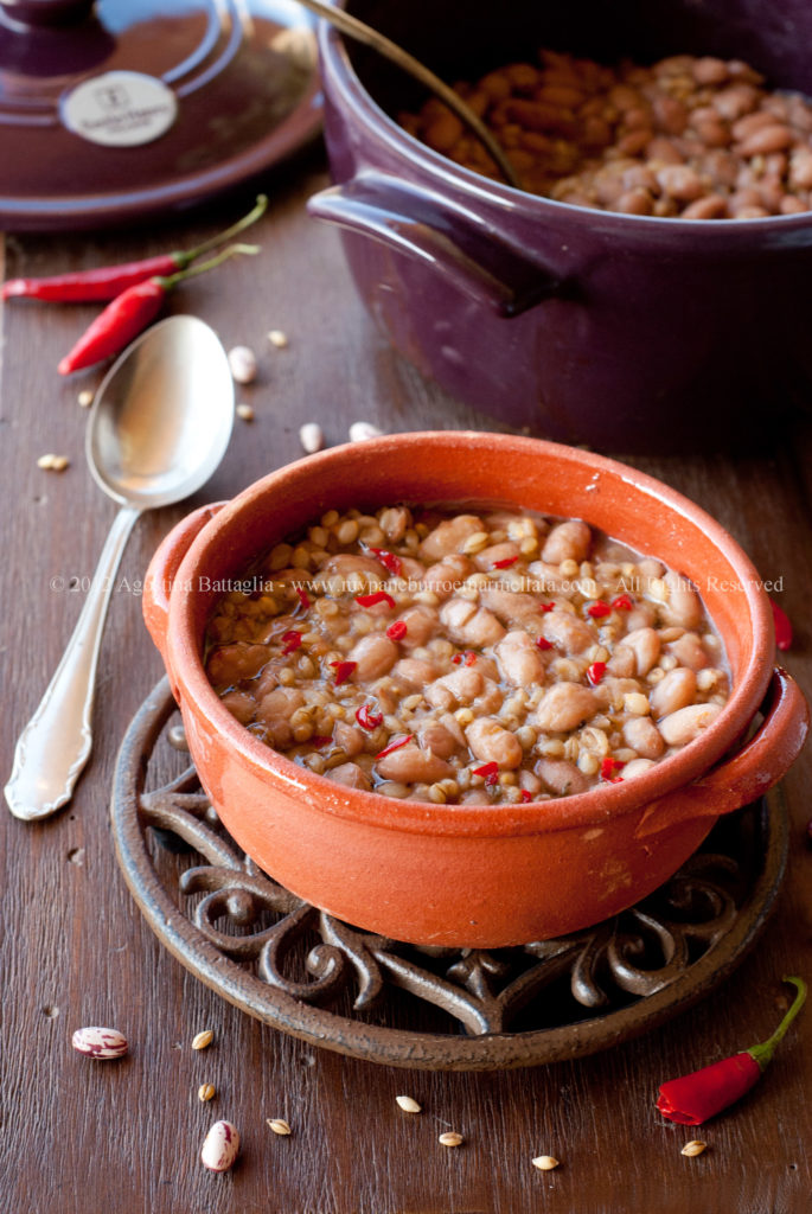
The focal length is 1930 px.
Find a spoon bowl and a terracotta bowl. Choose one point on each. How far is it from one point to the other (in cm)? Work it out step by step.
Spoon bowl: at (162, 415), depth ≈ 64.0 cm
Terracotta bowl: at (474, 844), depth ≈ 44.0 cm
Difference in the image plane ≈ 15.2 cm
Depth difference = 64.0 - 44.0 = 20.0 cm
Total distance = √(difference in the image plane² + depth difference²) = √(15.2² + 20.0²) = 25.1 cm
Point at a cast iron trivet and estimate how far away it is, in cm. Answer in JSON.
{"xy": [408, 976], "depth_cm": 49.1}
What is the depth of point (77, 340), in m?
0.69
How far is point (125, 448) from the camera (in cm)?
63.1
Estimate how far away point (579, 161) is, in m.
0.67
